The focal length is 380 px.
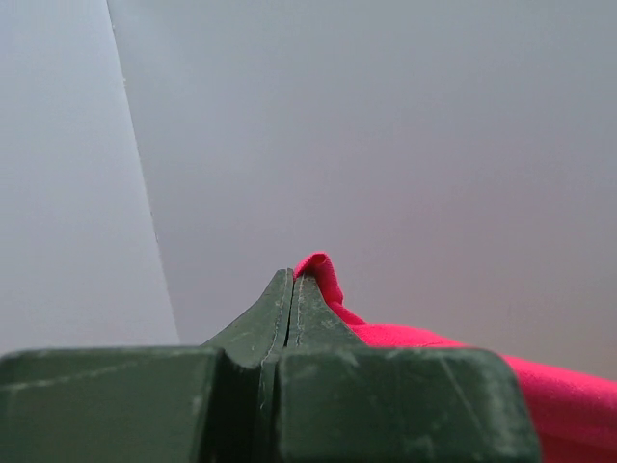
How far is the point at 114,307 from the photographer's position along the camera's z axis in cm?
53.2

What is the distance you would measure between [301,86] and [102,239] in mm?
363

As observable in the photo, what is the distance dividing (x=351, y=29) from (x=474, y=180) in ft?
1.011

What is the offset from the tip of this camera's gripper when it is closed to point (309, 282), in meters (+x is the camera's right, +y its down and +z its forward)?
(0.005, -0.001, -0.022)

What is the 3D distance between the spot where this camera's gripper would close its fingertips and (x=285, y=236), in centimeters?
51.9

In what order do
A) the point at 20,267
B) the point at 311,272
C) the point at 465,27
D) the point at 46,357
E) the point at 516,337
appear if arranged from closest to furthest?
the point at 46,357 < the point at 311,272 < the point at 20,267 < the point at 465,27 < the point at 516,337

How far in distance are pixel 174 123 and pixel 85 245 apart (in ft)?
0.773

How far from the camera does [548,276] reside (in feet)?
2.240

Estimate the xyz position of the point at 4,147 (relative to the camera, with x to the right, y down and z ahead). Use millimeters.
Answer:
(-310, -91, 377)

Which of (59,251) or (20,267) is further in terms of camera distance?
(59,251)

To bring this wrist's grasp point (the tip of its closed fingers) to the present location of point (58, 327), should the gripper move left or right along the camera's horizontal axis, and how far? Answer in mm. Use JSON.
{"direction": "left", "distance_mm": 278}

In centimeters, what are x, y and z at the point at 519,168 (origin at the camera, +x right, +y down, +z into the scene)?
(34.0, -11.2, 61.2)

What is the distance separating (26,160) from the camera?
40.1cm

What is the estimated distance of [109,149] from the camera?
54.6cm

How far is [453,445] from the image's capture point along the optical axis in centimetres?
2.9

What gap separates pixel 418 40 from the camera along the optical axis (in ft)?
1.798

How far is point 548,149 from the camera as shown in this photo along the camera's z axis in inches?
23.61

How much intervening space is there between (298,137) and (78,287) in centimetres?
37.4

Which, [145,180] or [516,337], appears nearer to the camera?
[145,180]

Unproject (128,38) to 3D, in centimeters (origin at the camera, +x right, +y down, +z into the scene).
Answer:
(-27.2, -29.6, 55.5)

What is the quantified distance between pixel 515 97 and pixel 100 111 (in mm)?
614

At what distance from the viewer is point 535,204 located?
2.080ft

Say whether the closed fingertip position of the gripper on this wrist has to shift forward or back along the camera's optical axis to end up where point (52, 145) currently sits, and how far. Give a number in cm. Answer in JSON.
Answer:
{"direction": "forward", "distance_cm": 28.8}

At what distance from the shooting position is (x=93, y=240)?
497mm

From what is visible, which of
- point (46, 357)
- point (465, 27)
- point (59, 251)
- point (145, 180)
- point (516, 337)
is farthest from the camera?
point (516, 337)

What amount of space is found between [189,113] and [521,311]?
0.689 metres

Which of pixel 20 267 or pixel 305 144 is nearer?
pixel 20 267
